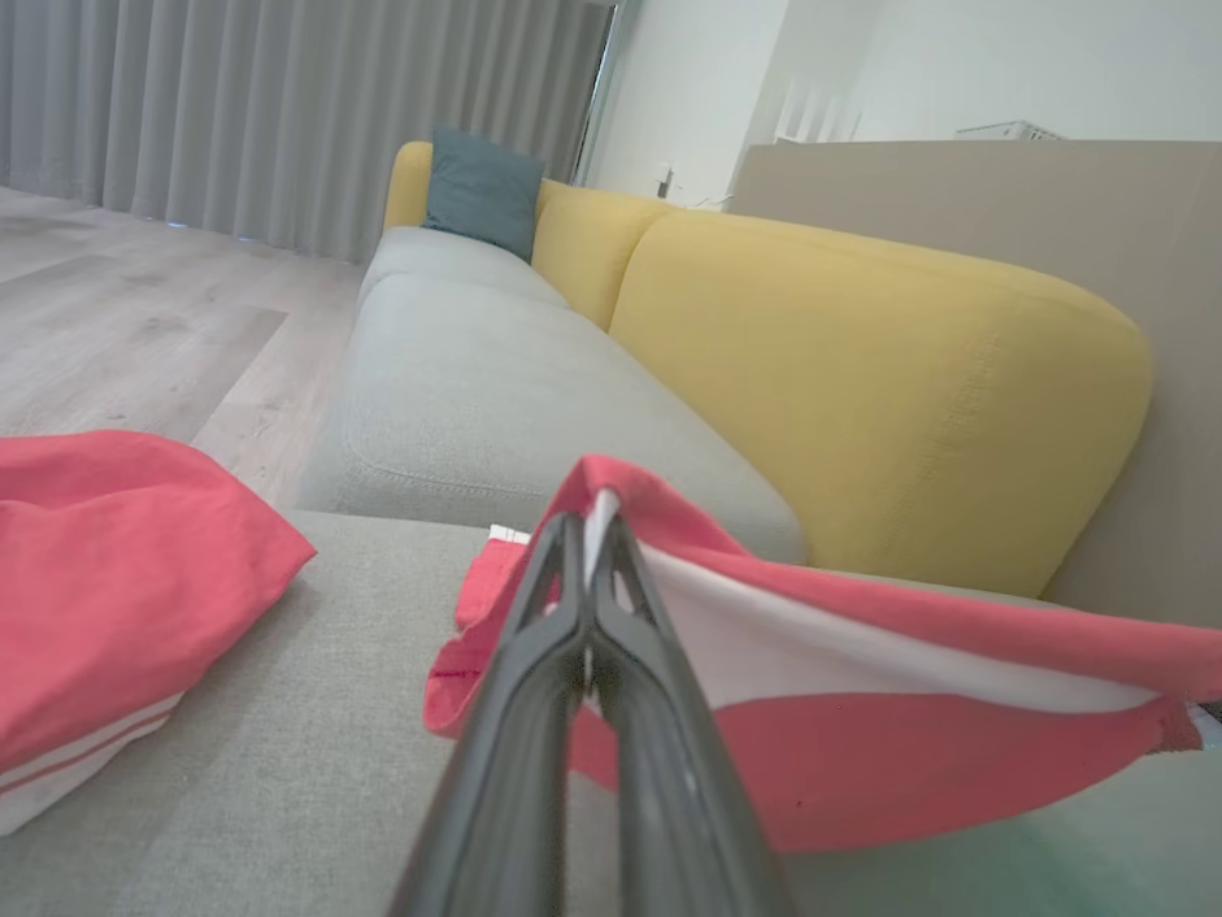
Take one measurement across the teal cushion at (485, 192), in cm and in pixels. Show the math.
Physical size: about 44.1 cm
Opposite edges: (431, 174), (535, 210)
Apparent size = sqrt((535 - 431)^2 + (210 - 174)^2) = 110 px
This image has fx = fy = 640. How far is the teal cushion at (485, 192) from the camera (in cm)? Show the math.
Depth = focal length * physical size / apparent size = 640 * 44.1 / 110 = 256.6 cm
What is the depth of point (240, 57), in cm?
296.2
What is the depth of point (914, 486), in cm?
70.2
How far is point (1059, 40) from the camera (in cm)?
119.7
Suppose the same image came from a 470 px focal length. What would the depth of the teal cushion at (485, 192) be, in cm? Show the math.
Depth = focal length * physical size / apparent size = 470 * 44.1 / 110 = 188.4 cm
